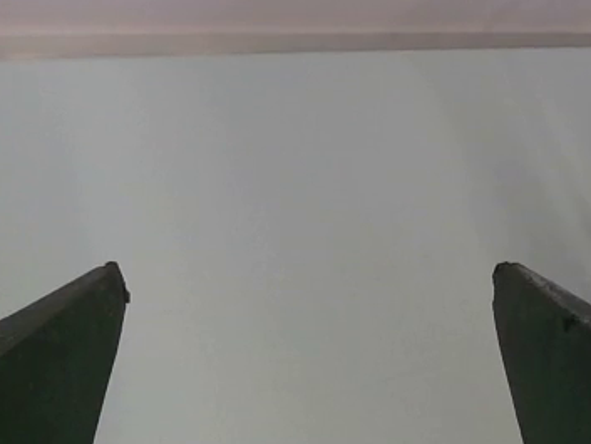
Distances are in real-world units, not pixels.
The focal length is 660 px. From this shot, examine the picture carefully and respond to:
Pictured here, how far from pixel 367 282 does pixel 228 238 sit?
0.128 meters

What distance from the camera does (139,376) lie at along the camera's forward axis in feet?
1.544

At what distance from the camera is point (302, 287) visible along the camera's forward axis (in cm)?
54.4

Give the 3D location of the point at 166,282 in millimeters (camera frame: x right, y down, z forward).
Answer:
(-100, 46, 507)

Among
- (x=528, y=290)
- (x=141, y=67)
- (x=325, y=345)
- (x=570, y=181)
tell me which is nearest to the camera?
(x=528, y=290)

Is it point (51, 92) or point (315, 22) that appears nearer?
point (51, 92)

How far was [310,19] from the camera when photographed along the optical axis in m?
0.622

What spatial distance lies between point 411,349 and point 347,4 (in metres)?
0.330

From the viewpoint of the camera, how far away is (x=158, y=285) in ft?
1.651

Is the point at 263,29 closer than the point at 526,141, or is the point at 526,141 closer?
the point at 263,29

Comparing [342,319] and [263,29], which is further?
[263,29]

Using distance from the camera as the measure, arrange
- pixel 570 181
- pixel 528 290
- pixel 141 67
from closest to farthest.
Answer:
1. pixel 528 290
2. pixel 141 67
3. pixel 570 181

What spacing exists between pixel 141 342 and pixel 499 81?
1.657ft

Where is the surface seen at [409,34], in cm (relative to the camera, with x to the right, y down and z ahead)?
(12.6, -20.9, 70.0)

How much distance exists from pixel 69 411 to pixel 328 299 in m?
0.436

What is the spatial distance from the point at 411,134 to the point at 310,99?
111 millimetres

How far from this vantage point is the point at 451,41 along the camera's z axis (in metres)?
0.734

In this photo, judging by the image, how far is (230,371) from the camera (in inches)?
19.50

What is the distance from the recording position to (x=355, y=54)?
68.0 centimetres

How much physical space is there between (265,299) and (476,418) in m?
0.208

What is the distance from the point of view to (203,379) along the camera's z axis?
0.486 metres

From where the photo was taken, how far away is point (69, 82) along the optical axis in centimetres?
55.2

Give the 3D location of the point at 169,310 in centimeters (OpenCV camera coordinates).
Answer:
(-9.5, 6.7, 49.8)
